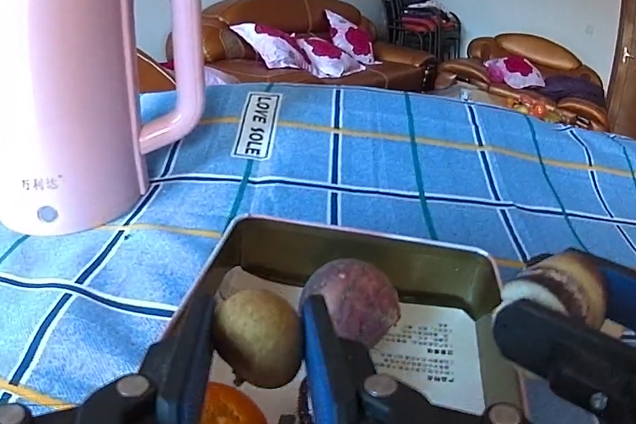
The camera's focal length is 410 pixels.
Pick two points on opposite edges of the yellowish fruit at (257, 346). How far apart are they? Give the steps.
Physical span ≈ 2.8 cm
Endpoints: (257, 288), (257, 387)
Span in the image = 387 - 288 = 99 px
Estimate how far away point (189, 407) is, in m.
0.076
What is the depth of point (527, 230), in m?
0.300
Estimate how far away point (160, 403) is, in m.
0.074
